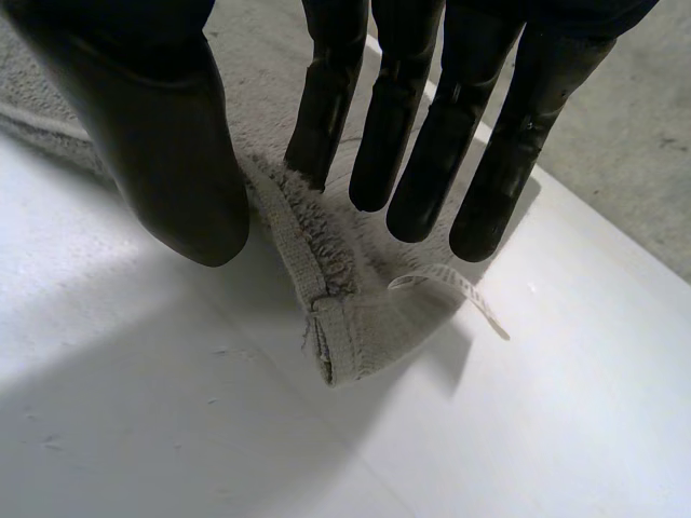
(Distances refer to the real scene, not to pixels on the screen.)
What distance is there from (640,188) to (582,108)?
120 millimetres

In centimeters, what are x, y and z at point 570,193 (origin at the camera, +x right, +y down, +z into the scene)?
(28.8, -7.8, 53.2)

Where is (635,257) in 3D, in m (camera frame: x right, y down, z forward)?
(0.333, 0.002, 0.478)

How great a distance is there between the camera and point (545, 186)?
503mm

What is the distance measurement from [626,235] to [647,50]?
0.696 feet

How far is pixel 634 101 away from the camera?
0.492 m

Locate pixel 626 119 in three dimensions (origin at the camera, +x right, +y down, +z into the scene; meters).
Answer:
(0.339, -0.162, 0.500)

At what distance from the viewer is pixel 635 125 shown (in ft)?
1.633

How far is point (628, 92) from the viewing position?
491 mm

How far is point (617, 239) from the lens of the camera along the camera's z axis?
49.6 cm

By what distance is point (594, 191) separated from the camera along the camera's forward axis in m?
0.539

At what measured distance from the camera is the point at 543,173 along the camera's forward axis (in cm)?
54.3

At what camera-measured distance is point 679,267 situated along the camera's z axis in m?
0.518

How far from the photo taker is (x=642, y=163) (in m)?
0.505
